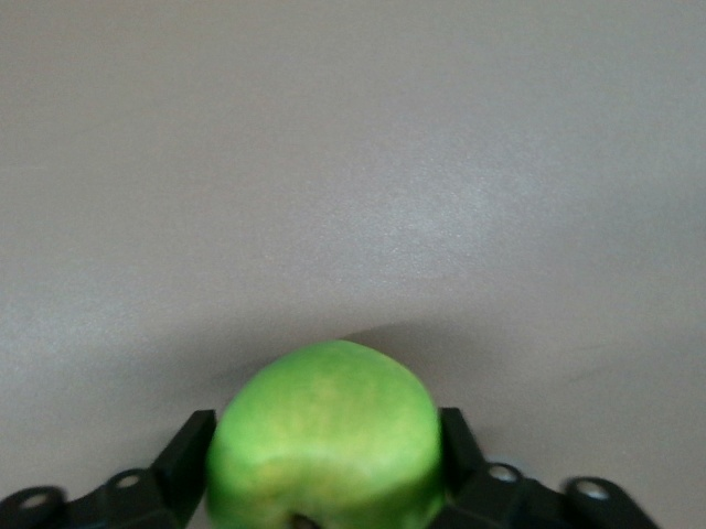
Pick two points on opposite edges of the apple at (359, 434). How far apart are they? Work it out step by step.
True size ≈ 6.8 cm
Opposite edges: (214, 434), (440, 434)
Size in pixels = 440 - 214 = 226 px
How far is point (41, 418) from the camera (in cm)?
18.0
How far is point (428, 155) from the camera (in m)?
0.18
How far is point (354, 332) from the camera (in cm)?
17.5
